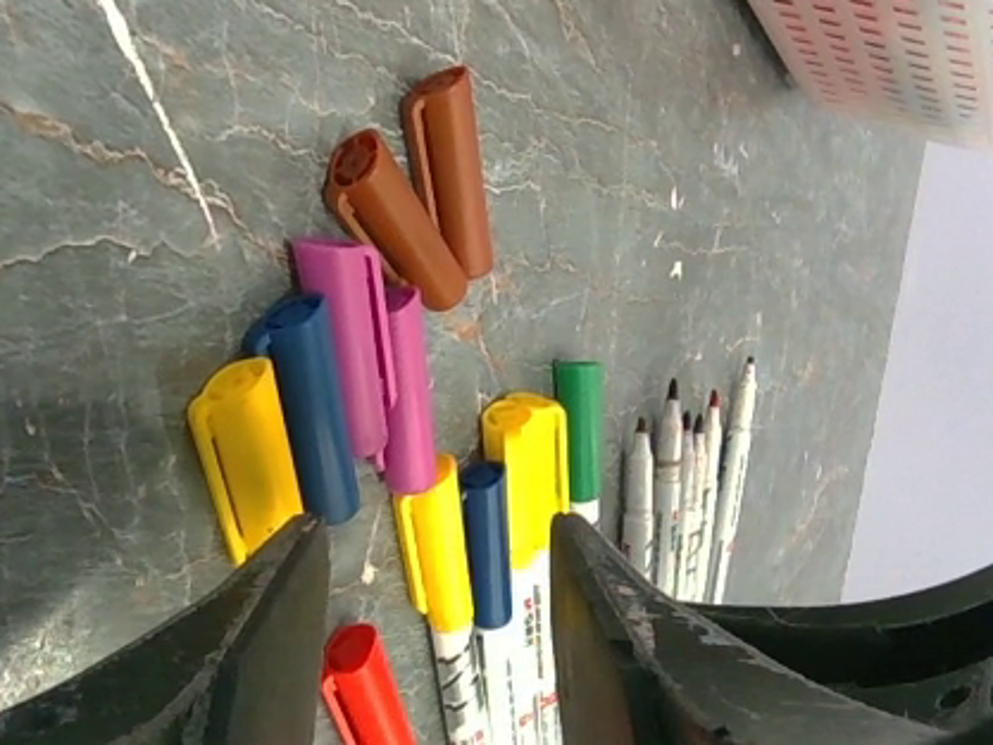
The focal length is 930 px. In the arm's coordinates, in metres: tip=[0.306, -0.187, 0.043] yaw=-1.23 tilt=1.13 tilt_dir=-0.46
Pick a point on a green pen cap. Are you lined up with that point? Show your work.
Green pen cap: pixel (575, 379)
Where the gripper would land, going straight down: (304, 507)
Gap right in the picture: about 0.105 m
Gap up in the picture: about 0.008 m
Picture right, in the arm's axes = (cos(yaw), sin(yaw)) = (cos(-1.23), sin(-1.23)) = (0.334, -0.942)
Picture up, in the arm's axes = (-sin(yaw), cos(yaw)) = (0.942, 0.334)
Move = gap right * picture right + gap up * picture up = 0.105 * (0.334, -0.942) + 0.008 * (0.942, 0.334) = (0.043, -0.096) m
Goal = tip + move = (0.306, -0.187) + (0.043, -0.096) = (0.349, -0.283) m
Length of the move = sqrt(0.043^2 + (-0.096)^2) = 0.105 m
Lined up (within 0.02 m)? 0.105 >= 0.02, so no
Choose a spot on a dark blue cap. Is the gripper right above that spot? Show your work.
Dark blue cap: pixel (479, 481)
Where the gripper would land, going straight down: (304, 507)
Gap right in the picture: about 0.060 m
Gap up in the picture: about -0.010 m (measured parallel to the ground, though from here the point appears above the landing spot)
Picture right, in the arm's axes = (cos(yaw), sin(yaw)) = (cos(-1.23), sin(-1.23)) = (0.334, -0.942)
Picture up, in the arm's axes = (-sin(yaw), cos(yaw)) = (0.942, 0.334)
Move = gap right * picture right + gap up * picture up = 0.060 * (0.334, -0.942) + (-0.010) * (0.942, 0.334) = (0.011, -0.060) m
Goal = tip + move = (0.306, -0.187) + (0.011, -0.060) = (0.317, -0.247) m
Length of the move = sqrt(0.011^2 + (-0.060)^2) = 0.061 m
Lined up (within 0.02 m)? 0.061 >= 0.02, so no
